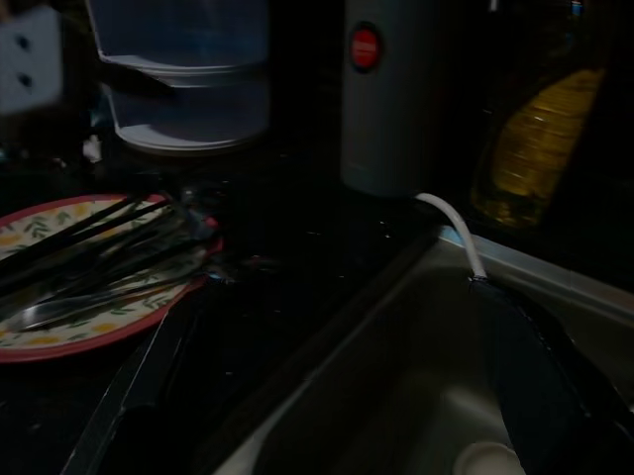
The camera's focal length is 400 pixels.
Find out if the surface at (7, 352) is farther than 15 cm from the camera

Yes

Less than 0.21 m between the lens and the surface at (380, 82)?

No

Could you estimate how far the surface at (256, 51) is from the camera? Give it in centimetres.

Roughly 55.7 cm.

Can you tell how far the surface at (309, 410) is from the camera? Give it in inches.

Close to 11.7 in.

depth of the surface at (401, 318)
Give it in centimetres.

Maybe 40.0 cm.

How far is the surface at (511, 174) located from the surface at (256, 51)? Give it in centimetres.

They're about 37.2 cm apart.

